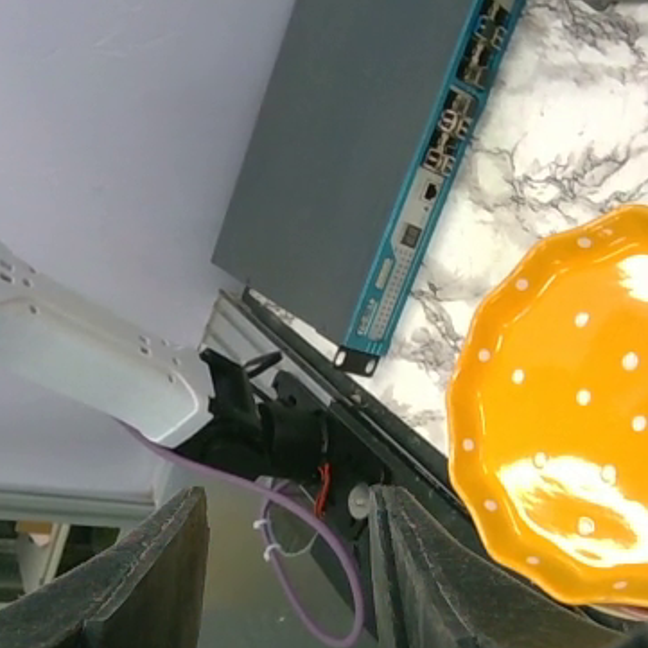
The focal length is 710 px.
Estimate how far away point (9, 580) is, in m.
2.739
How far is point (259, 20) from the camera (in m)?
0.719
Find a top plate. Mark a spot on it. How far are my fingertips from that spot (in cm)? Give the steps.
Where the fingertips would meet: pixel (291, 503), depth ≈ 14.9 cm
Top plate: pixel (643, 415), depth ≈ 33.9 cm
Ahead = object depth − fingertip depth = 33.9 − 14.9 = 19.0 cm
Right of the fingertips ≈ 16.3 cm
Down from the fingertips ≈ -1.7 cm
Distance = √(ahead² + right² + down²) = √(19.0² + 16.3² + (-1.7)²) = 25.1 cm
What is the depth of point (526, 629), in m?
0.074
